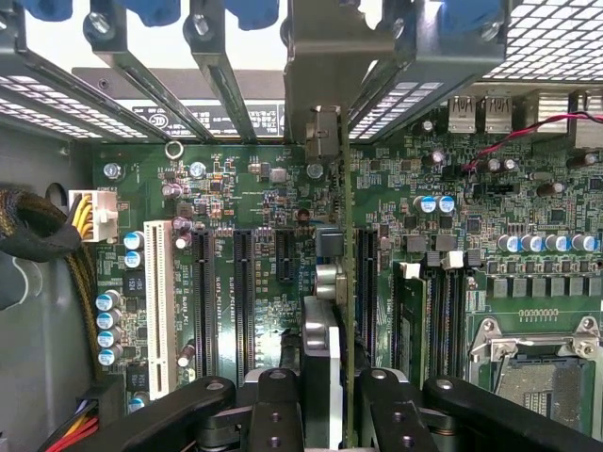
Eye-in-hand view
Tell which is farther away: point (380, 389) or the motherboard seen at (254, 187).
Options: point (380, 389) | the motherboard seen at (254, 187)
the motherboard seen at (254, 187)
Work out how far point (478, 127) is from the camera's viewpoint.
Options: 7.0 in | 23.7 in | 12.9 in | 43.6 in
7.0 in
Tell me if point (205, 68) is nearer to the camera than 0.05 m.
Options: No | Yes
No
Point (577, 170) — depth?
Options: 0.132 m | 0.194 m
0.194 m
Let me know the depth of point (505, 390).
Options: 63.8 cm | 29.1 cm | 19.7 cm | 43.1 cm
19.7 cm
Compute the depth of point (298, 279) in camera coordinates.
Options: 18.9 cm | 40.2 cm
18.9 cm
